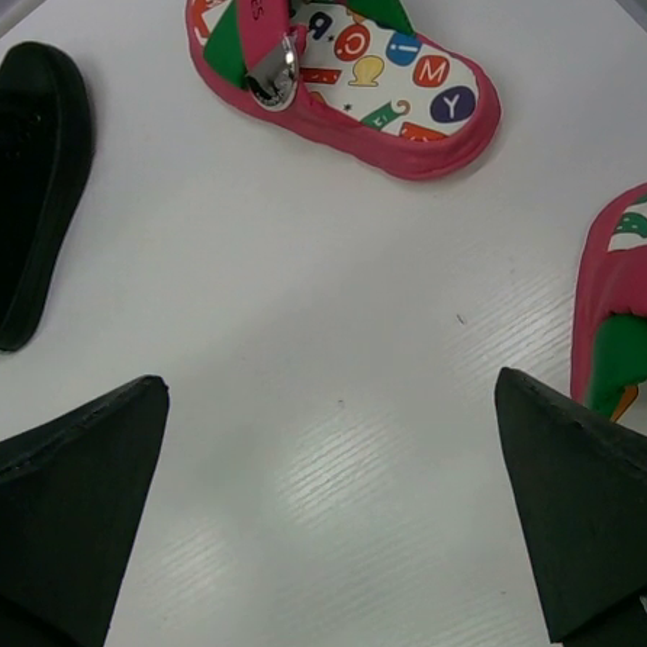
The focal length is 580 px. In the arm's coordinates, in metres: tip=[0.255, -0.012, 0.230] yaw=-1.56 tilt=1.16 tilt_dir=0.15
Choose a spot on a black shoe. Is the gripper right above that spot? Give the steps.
Black shoe: at (6, 187)
Spot straight below the gripper: (449, 429)
Error right in the picture ≈ -0.306 m
Error up in the picture ≈ 0.178 m
Picture right, in the arm's axes = (cos(yaw), sin(yaw)) = (cos(-1.56), sin(-1.56)) = (0.011, -1.000)
Picture up, in the arm's axes = (-sin(yaw), cos(yaw)) = (1.000, 0.011)
Move = error right · picture right + error up · picture up = -0.306 · (0.011, -1.000) + 0.178 · (1.000, 0.011) = (0.175, 0.308) m
Goal = tip + move = (0.255, -0.012) + (0.175, 0.308) = (0.430, 0.296) m
Length of the move = √(0.175² + 0.308²) = 0.354 m
Lined up (within 0.02 m)? 0.354 ≥ 0.02, so no
